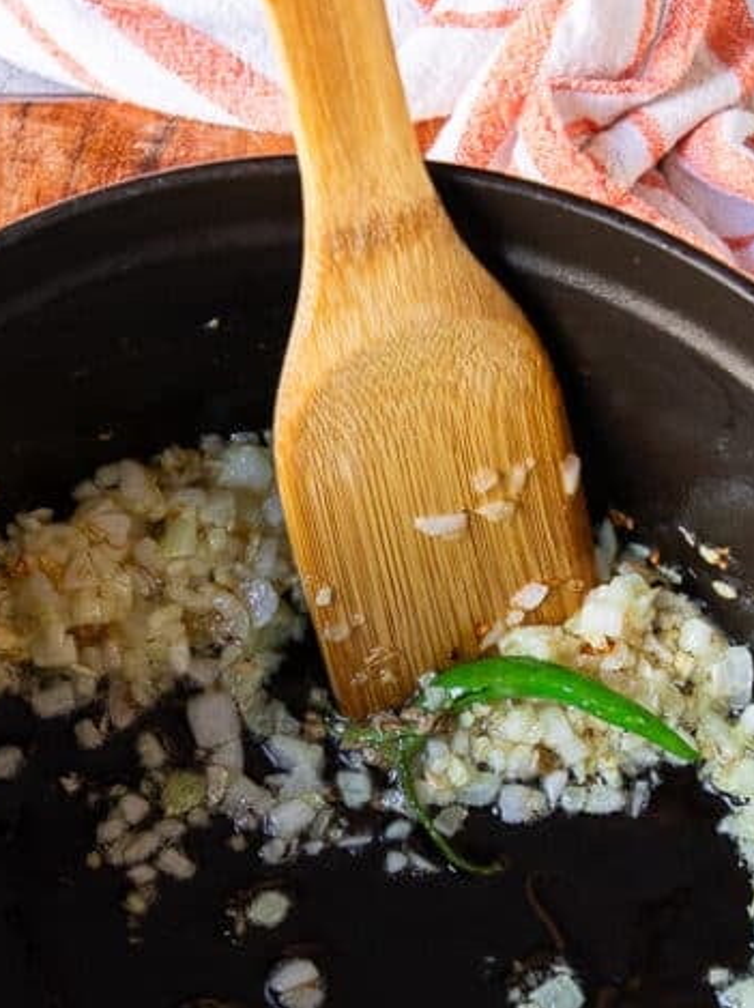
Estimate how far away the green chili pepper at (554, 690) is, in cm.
64.0
